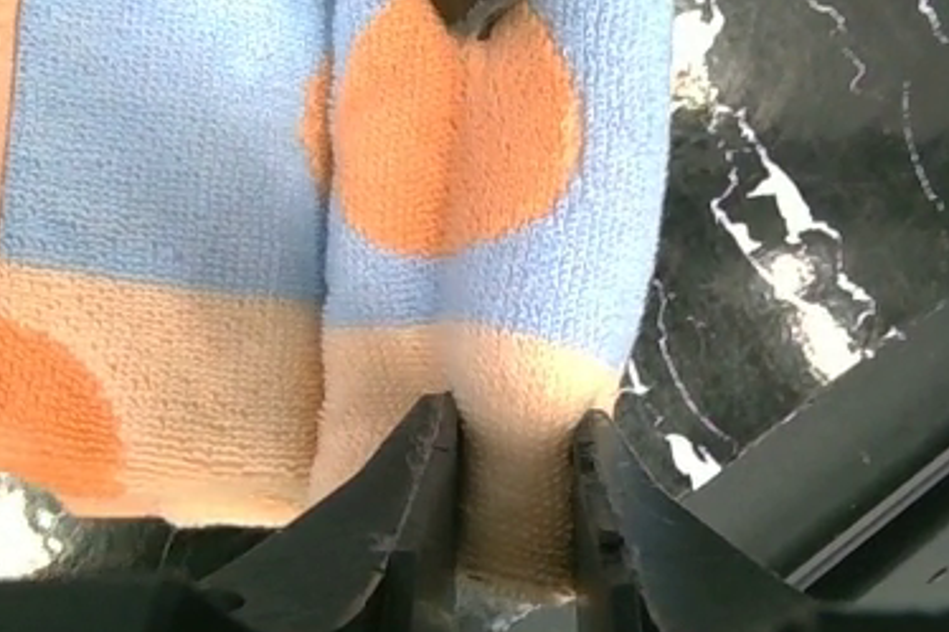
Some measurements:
Query: fingertips—the cloth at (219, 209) distance in centimeters?
Result: The fingertips are 5.7 cm from the cloth.
